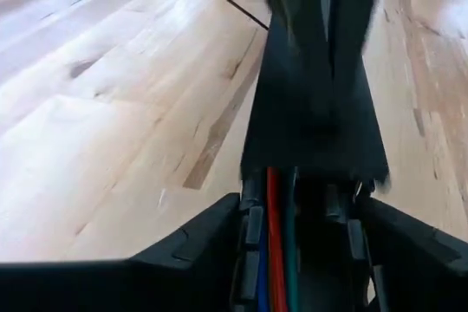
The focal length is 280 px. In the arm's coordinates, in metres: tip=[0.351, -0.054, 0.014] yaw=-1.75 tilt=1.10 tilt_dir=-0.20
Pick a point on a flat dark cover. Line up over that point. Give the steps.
Flat dark cover: at (311, 130)
Where the gripper would land: (300, 207)
Error right in the image ≈ 0.004 m
Error up in the image ≈ 0.020 m
Image right, in the arm's axes = (cos(yaw), sin(yaw)) = (cos(-1.75), sin(-1.75)) = (-0.178, -0.984)
Image up, in the arm's axes = (-sin(yaw), cos(yaw)) = (0.984, -0.178)
Move = error right × image right + error up × image up = 0.004 × (-0.178, -0.984) + 0.020 × (0.984, -0.178) = (0.019, -0.007) m
New position = tip + move = (0.351, -0.054) + (0.019, -0.007) = (0.370, -0.061) m
Length of the move = √(0.019² + (-0.007)²) = 0.02025 m
Lined up already (within 0.02 m)? 0.02025 ≥ 0.02, so no
